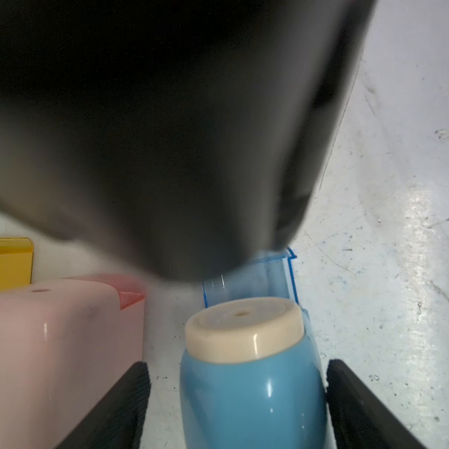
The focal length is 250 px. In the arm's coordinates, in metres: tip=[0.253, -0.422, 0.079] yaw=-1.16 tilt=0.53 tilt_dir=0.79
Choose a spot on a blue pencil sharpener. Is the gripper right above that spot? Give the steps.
Blue pencil sharpener: pixel (251, 389)
Going straight down, the gripper lands at: (244, 312)
Offset right in the picture: about 0.013 m
Offset up in the picture: about 0.008 m (measured parallel to the ground, though from here the point appears below the landing spot)
Picture right, in the arm's axes = (cos(yaw), sin(yaw)) = (cos(-1.16), sin(-1.16)) = (0.399, -0.917)
Picture up, in the arm's axes = (-sin(yaw), cos(yaw)) = (0.917, 0.399)
Move = offset right * picture right + offset up * picture up = 0.013 * (0.399, -0.917) + 0.008 * (0.917, 0.399) = (0.013, -0.009) m
Target = tip + move = (0.253, -0.422) + (0.013, -0.009) = (0.266, -0.431) m
Distance to move = sqrt(0.013^2 + (-0.009)^2) = 0.016 m
Lined up (within 0.02 m)? 0.016 < 0.02, so yes
